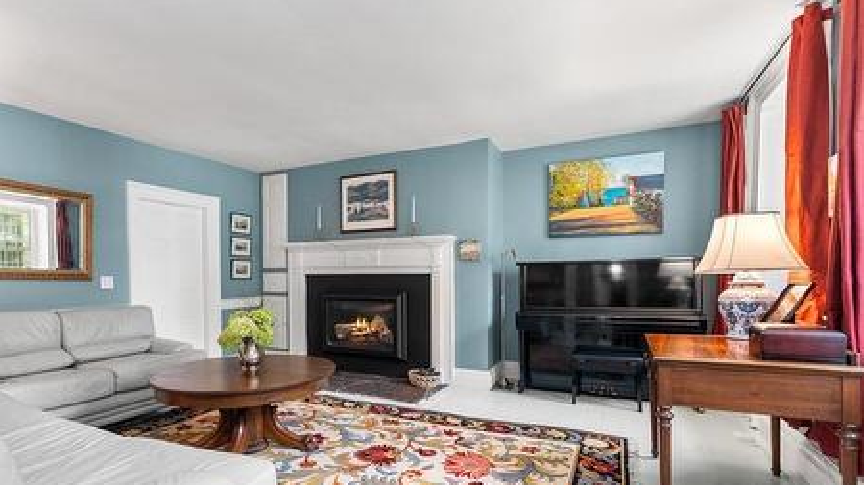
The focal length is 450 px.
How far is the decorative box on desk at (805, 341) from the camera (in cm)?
171.5
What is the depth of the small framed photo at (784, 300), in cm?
229.7
